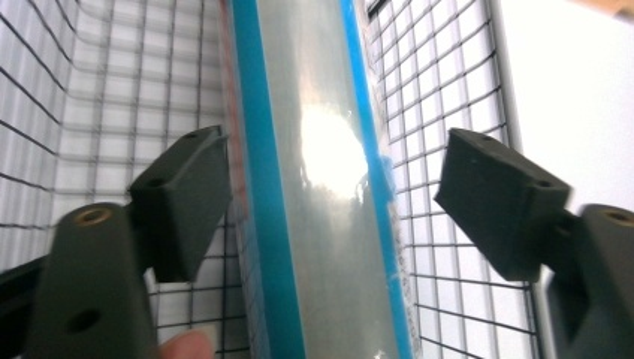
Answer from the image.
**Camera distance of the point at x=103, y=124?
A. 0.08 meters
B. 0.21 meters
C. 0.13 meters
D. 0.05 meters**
C. 0.13 meters

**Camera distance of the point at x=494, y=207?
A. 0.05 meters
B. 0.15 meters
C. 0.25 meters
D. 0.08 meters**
D. 0.08 meters

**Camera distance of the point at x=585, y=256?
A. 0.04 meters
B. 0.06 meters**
B. 0.06 meters

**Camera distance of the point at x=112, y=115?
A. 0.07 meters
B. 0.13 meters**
B. 0.13 meters

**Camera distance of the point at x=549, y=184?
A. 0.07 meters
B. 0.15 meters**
A. 0.07 meters

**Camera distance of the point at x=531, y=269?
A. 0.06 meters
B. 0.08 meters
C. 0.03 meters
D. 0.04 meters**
B. 0.08 meters

